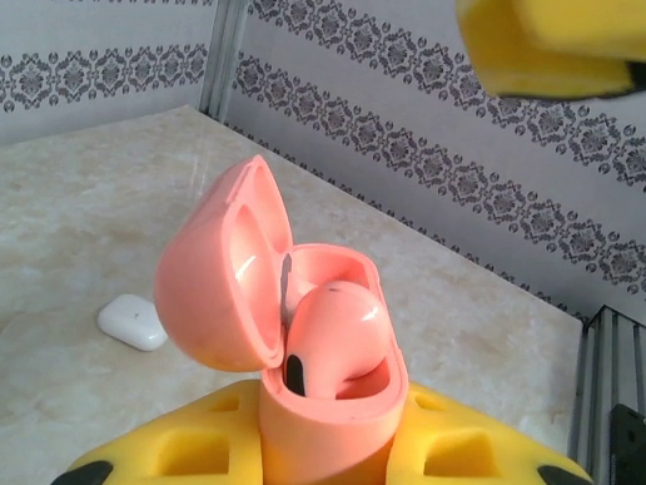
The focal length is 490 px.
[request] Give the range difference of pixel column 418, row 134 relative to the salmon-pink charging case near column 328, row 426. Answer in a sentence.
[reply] Depth-wise, pixel column 418, row 134 exceeds the salmon-pink charging case near column 328, row 426 by 68.6 centimetres.
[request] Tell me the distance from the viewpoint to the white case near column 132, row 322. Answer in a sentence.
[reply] In this image, the depth of the white case near column 132, row 322 is roughly 40.8 centimetres.
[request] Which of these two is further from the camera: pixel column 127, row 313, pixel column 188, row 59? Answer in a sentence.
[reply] Of pixel column 127, row 313 and pixel column 188, row 59, the more remote from the camera is pixel column 188, row 59.
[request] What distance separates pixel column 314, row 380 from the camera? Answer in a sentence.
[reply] The image puts pixel column 314, row 380 at a depth of 6.9 centimetres.
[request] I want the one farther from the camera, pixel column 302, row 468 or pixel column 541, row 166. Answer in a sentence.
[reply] Depth comparison of pixel column 302, row 468 and pixel column 541, row 166: the farther is pixel column 541, row 166.
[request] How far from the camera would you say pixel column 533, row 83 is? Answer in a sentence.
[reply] In this image, the depth of pixel column 533, row 83 is roughly 13.5 centimetres.
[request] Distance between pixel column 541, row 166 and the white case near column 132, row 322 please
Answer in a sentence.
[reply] Taking depth into account, pixel column 541, row 166 and the white case near column 132, row 322 are 56.1 centimetres apart.
